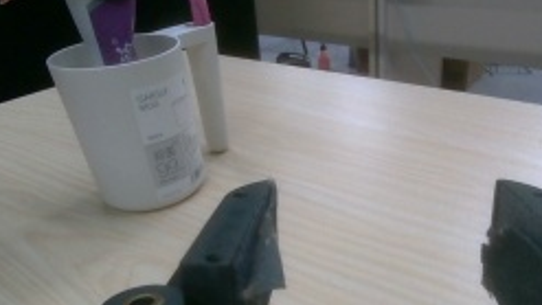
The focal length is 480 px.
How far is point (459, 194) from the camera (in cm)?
31.1
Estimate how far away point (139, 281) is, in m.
0.251
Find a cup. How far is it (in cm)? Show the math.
Position in the image: (141, 123)
Endpoints: (119, 64), (174, 203)
Span in the image = √((174 - 119)² + (203 - 64)²) = 149 px
Real span ≈ 9.4 cm
Distance from the camera = focal length · real span / span in the image = 480 · 9.4 / 149 = 30.3 cm
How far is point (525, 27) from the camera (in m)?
1.499
